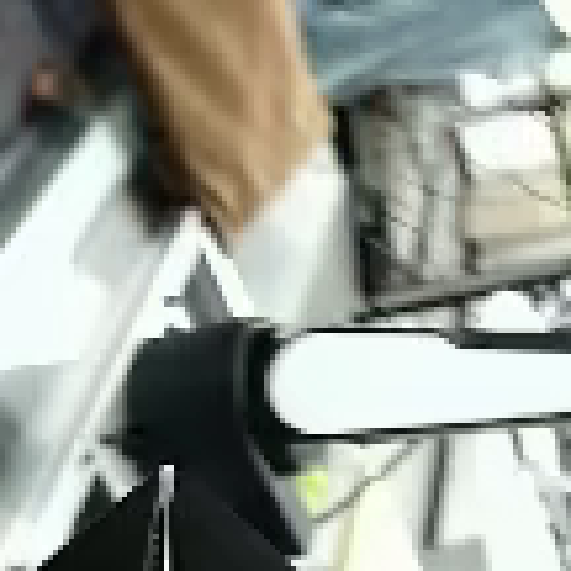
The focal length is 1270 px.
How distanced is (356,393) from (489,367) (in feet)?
0.224

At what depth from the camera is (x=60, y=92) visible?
72.9cm

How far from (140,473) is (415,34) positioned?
1.379 m

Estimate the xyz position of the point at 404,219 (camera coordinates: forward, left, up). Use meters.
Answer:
(3.314, -0.303, 0.169)

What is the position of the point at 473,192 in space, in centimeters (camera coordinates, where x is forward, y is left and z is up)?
(376.5, -54.0, 26.8)

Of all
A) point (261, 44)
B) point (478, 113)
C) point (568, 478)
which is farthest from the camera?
point (478, 113)

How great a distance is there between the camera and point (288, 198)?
1.054 metres

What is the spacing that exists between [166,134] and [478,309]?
2582 millimetres

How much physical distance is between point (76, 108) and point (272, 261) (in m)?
0.293

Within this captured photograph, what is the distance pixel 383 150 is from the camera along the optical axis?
327.4 centimetres

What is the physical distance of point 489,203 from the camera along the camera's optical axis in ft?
12.292

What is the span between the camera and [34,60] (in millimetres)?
709

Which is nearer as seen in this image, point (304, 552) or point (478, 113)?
point (304, 552)

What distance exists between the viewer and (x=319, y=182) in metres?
1.156

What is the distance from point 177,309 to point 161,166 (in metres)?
0.108

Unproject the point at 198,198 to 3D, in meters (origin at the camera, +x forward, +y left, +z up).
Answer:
(0.836, 0.057, 0.057)

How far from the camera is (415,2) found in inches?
76.76

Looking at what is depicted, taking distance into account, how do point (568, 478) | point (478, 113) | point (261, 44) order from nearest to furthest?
point (261, 44), point (568, 478), point (478, 113)

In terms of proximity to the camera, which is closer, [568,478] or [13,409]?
[13,409]

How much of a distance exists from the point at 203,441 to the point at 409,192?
109.45 inches

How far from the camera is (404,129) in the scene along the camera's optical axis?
3.452 m

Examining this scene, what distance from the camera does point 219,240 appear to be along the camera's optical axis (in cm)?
86.3
